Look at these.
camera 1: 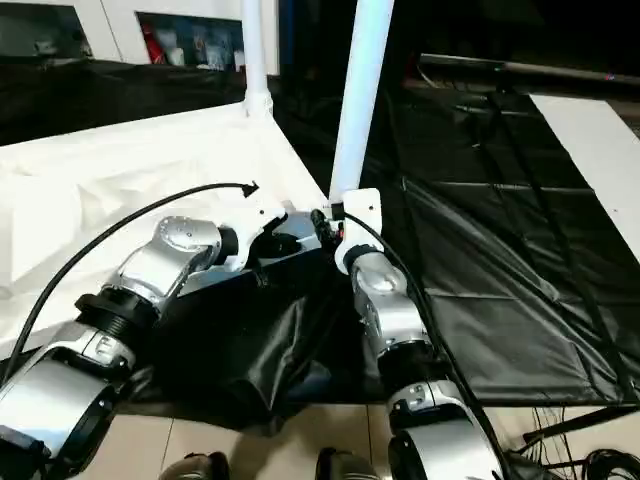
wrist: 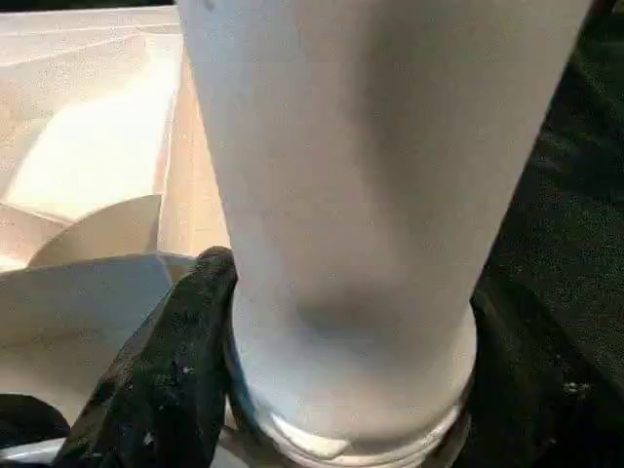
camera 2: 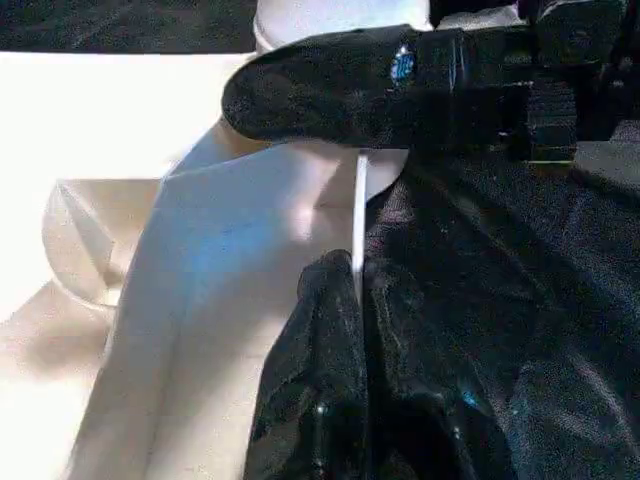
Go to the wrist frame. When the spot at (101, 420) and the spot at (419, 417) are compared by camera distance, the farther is the spot at (419, 417).
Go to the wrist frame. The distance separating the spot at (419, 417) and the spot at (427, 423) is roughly 0.1 in.
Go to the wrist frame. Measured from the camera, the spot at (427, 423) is 3.2 in away.
